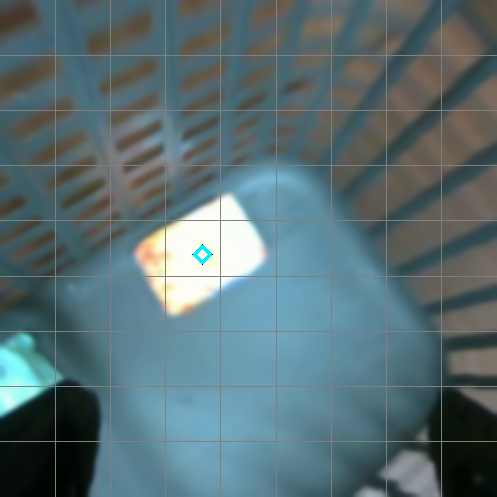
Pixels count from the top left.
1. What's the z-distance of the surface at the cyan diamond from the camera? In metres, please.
0.306 meters
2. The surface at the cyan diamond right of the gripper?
Nope
